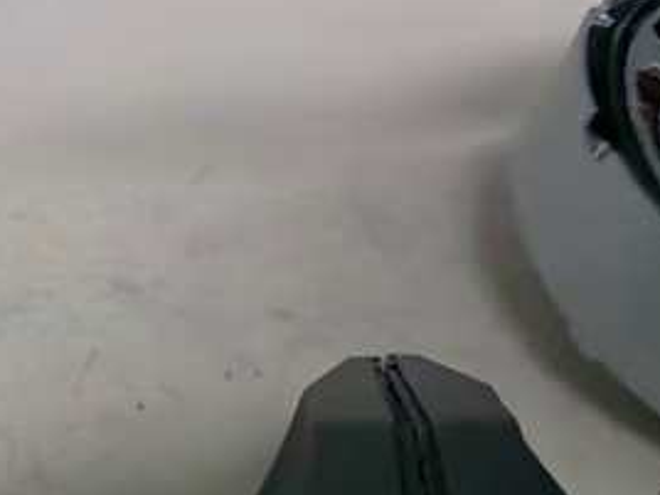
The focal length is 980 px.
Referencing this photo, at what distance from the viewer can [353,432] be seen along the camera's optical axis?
0.076 m

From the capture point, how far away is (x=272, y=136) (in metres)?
0.177

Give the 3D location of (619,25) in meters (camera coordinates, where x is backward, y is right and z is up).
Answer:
(-0.150, 0.044, 0.034)

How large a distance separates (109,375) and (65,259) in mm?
25

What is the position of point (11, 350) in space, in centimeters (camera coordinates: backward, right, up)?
(-12.9, -4.3, -1.4)

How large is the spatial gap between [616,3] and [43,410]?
106mm

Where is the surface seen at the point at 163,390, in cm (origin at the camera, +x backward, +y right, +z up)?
(-12.9, -2.2, -1.9)

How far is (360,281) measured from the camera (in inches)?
5.96

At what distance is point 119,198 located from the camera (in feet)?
0.520

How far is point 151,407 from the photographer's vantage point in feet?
0.413

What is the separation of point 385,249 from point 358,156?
25 millimetres

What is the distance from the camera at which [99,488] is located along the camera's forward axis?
0.376 ft

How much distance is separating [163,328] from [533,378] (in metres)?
0.054

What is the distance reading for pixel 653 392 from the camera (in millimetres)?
133

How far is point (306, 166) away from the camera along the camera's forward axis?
0.564ft

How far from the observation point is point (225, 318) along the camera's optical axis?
141 mm
